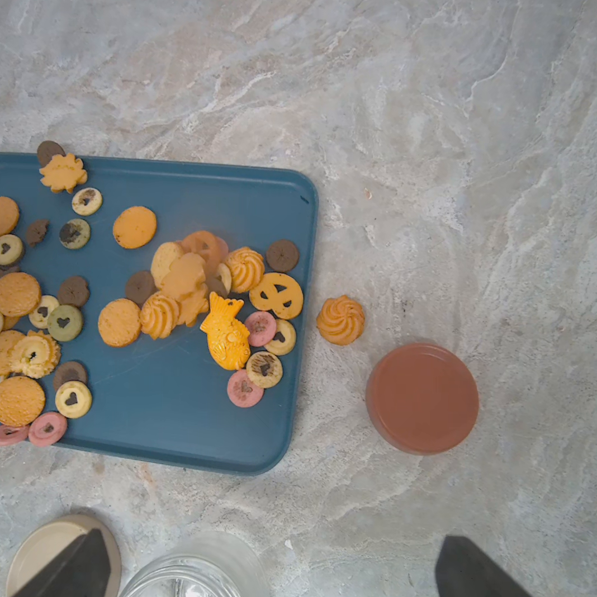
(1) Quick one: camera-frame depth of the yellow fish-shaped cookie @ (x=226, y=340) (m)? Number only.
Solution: 0.311
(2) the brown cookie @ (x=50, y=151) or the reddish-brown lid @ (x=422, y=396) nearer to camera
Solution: reddish-brown lid
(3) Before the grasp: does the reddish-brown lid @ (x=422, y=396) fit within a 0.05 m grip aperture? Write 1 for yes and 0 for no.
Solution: 0
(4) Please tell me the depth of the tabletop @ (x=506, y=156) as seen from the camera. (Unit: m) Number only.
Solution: 0.363
